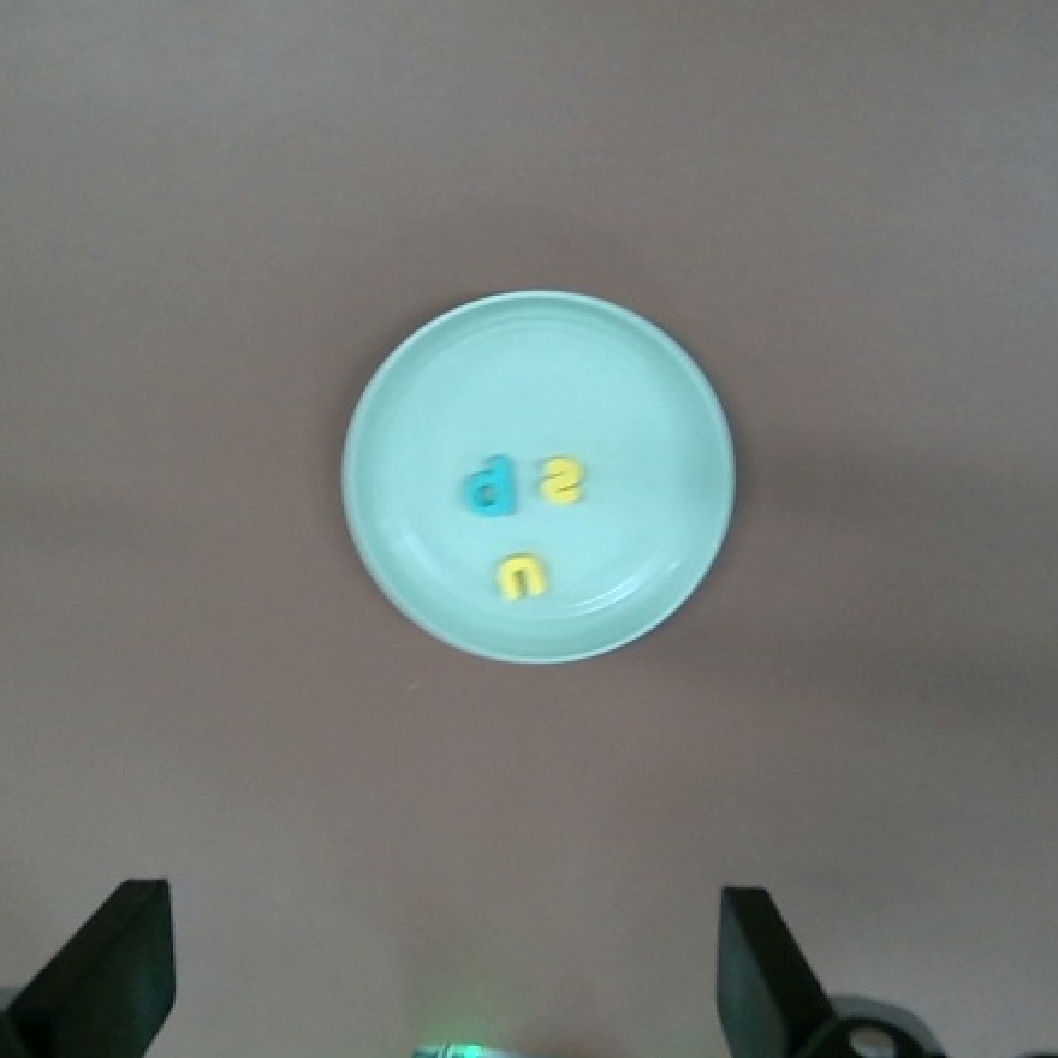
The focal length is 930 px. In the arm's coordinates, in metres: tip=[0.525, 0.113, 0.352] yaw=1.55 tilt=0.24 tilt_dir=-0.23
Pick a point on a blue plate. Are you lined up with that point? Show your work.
Blue plate: at (539, 455)
Going straight down, the gripper lands at: (520, 457)
Gap right in the image ~ 0.010 m
Gap up in the image ~ 0.001 m
Image right, in the arm's axes = (cos(yaw), sin(yaw)) = (cos(1.55), sin(1.55)) = (0.021, 1.000)
Image up, in the arm's axes = (-sin(yaw), cos(yaw)) = (-1.000, 0.021)
Move = gap right * image right + gap up * image up = 0.010 * (0.021, 1.000) + 0.001 * (-1.000, 0.021) = (-0.001, 0.010) m
New position = tip + move = (0.525, 0.113) + (-0.001, 0.010) = (0.524, 0.123) m
Distance to move = sqrt((-0.001)**2 + 0.010**2) = 0.010 m
Lined up (within 0.02 m)? 0.010 < 0.02, so yes
